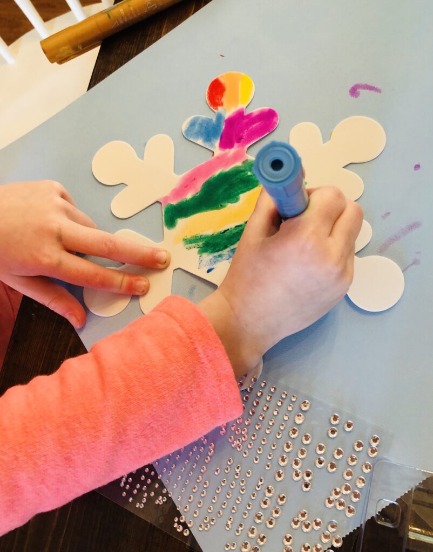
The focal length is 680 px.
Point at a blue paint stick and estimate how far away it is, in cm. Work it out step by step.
Pixel: (282, 178)
Edge pixels: (269, 143), (296, 215)
Size in pixels = sqrt((296 - 269)^2 + (215 - 143)^2) = 77 px
Real size: about 3.4 cm
Distance = focal length * real size / size in pixels = 680 * 3.4 / 77 = 30.0 cm
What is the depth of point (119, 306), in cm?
42.9
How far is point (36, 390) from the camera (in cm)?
36.6
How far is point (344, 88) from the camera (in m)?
0.424
